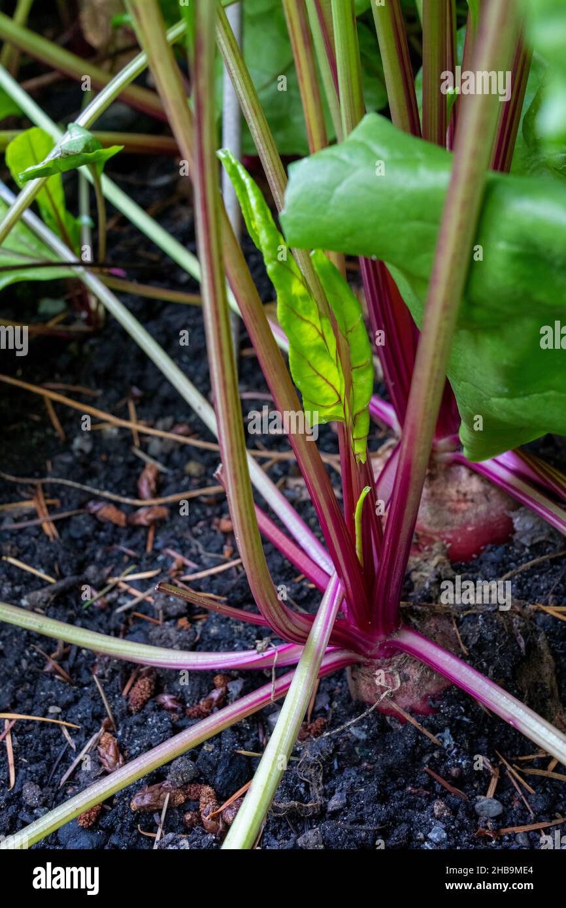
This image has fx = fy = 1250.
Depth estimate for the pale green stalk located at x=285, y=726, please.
493 mm.
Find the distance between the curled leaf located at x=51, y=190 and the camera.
695 mm.
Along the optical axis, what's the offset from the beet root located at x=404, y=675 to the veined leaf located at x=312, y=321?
-73 mm.
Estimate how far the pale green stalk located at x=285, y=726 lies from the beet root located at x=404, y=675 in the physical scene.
84 mm.
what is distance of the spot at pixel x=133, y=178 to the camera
883 mm.
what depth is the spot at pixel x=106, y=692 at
591 mm.
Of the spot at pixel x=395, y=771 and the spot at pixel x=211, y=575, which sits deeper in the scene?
The spot at pixel x=211, y=575.
